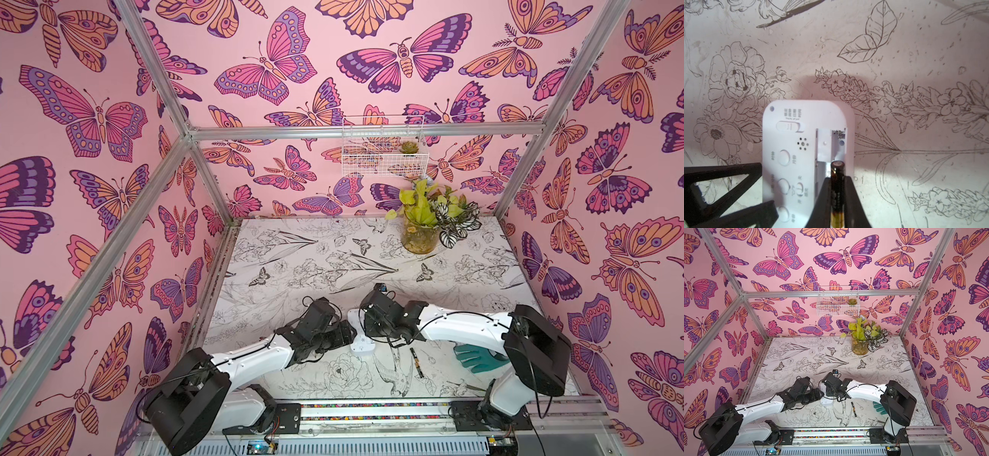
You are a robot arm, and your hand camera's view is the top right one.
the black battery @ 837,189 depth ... 8.6 centimeters
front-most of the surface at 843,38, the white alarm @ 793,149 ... The white alarm @ 793,149
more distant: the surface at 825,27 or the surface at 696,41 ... The surface at 696,41
